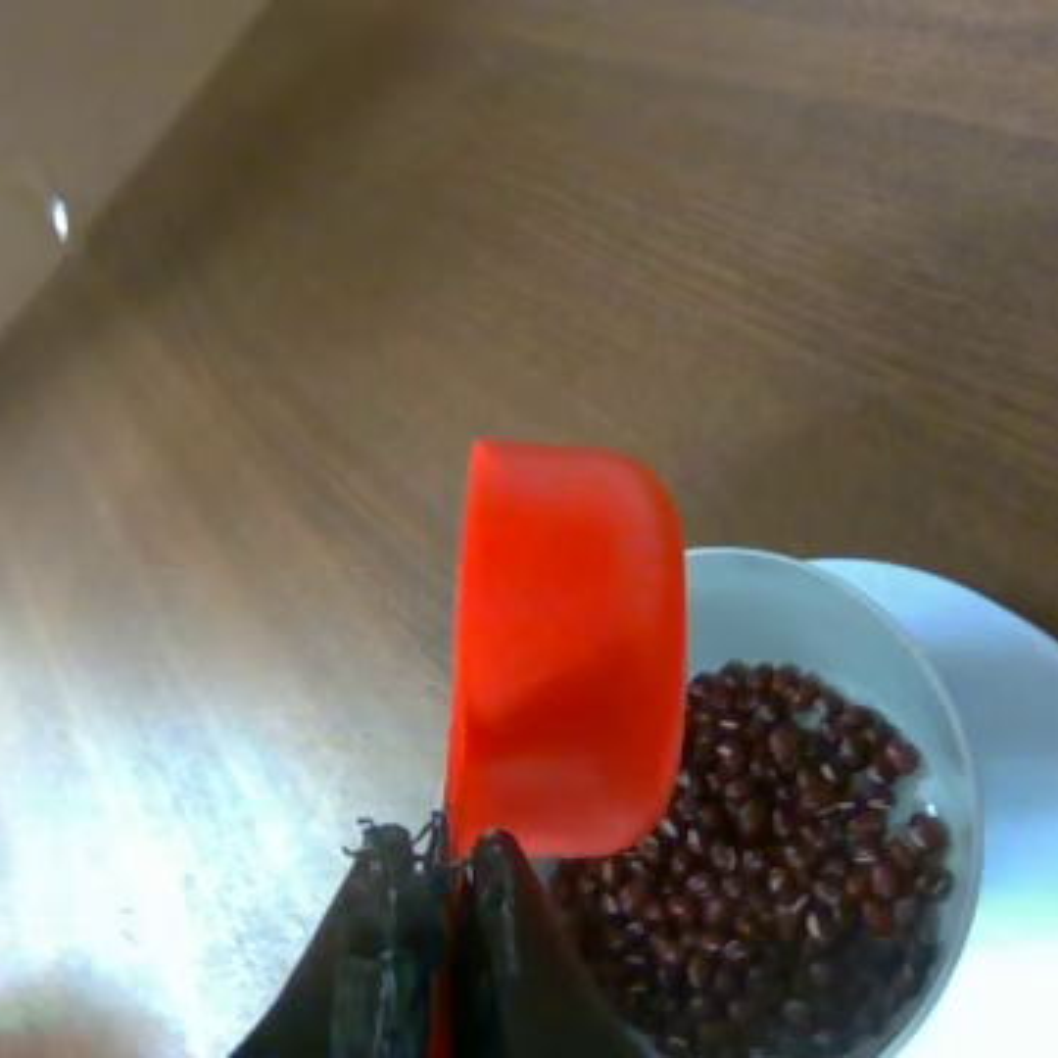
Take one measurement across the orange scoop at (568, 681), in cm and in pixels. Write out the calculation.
Actual size ≈ 5.2 cm
Edge pixels: (559, 856), (582, 452)
Apparent size = sqrt((582 - 559)^2 + (856 - 452)^2) = 405 px
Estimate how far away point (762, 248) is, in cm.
36.9
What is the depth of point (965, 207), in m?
0.32
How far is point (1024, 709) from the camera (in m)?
0.21
